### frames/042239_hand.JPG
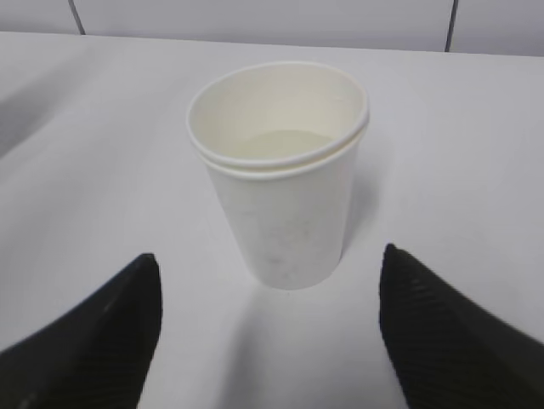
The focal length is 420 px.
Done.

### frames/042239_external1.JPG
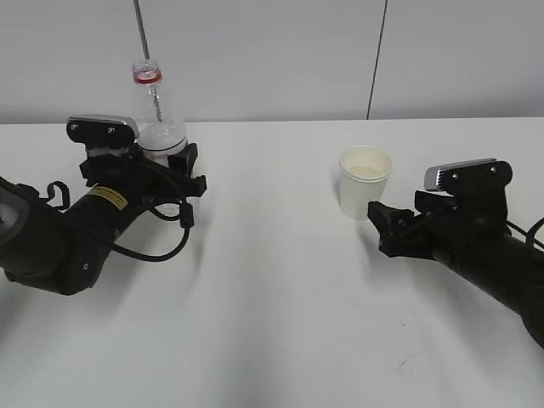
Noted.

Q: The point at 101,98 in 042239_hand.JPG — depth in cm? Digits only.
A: 37.4
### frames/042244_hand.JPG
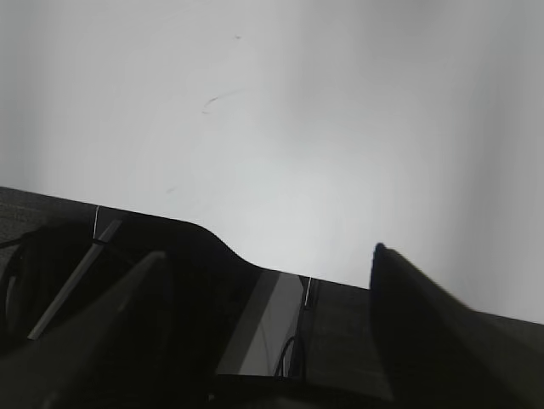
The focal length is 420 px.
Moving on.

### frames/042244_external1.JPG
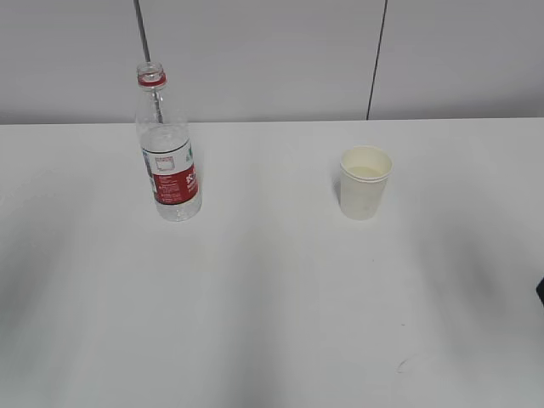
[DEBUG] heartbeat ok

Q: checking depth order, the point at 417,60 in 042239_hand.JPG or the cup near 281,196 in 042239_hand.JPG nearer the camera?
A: cup near 281,196 in 042239_hand.JPG
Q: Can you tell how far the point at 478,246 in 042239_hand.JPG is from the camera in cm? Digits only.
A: 20.8
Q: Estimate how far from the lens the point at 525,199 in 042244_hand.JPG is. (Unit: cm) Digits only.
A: 28.7
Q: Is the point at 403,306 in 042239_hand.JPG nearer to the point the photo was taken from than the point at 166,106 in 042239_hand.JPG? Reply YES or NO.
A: YES
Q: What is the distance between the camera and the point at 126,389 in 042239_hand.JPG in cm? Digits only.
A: 8.9
